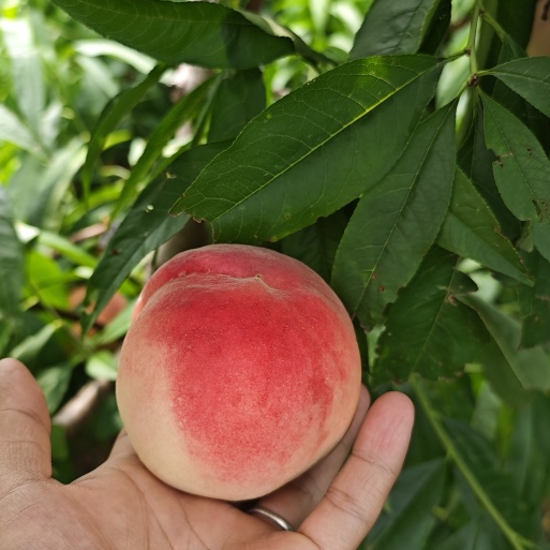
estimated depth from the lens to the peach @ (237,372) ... 45.1 cm
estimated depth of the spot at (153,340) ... 46.1 cm
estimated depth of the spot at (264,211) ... 43.1 cm
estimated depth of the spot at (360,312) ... 47.2 cm
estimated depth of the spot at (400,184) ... 44.9 cm
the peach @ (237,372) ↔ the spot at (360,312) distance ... 4.9 cm
